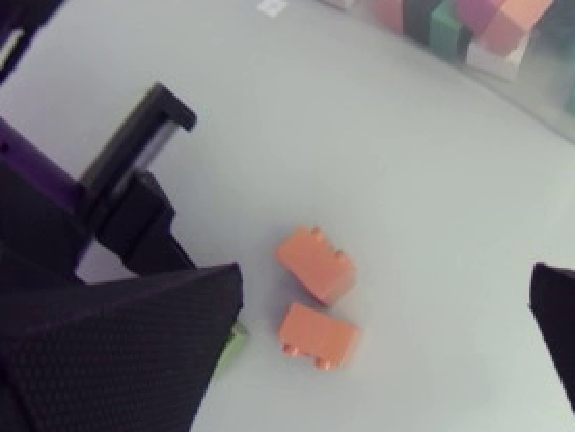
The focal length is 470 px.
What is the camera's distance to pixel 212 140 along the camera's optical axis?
286 mm

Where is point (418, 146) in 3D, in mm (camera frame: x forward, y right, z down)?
(253, 72, -38)

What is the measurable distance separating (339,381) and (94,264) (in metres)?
0.163

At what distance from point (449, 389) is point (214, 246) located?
5.72 inches

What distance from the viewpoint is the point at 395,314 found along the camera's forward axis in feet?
0.754

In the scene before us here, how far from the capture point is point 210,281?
91mm

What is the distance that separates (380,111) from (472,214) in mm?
81

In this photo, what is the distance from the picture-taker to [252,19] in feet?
1.015

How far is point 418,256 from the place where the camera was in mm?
235

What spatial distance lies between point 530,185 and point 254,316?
0.538ft

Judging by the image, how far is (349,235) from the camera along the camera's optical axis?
0.812ft

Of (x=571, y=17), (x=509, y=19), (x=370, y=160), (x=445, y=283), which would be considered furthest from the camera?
(x=370, y=160)

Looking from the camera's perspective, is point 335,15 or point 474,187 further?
point 335,15

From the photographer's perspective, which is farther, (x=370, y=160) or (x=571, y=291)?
(x=370, y=160)

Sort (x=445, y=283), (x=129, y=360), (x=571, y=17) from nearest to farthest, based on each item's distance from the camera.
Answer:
1. (x=129, y=360)
2. (x=571, y=17)
3. (x=445, y=283)

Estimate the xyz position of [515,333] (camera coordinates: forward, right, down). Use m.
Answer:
(0.211, 0.110, 0.062)

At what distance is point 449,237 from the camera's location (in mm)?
234

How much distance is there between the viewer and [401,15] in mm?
248

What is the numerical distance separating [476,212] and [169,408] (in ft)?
0.656

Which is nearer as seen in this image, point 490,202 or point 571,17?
point 571,17

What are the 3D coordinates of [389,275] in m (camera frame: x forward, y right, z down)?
(0.236, 0.051, 0.031)

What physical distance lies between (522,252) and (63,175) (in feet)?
0.718

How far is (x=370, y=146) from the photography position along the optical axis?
0.260 m
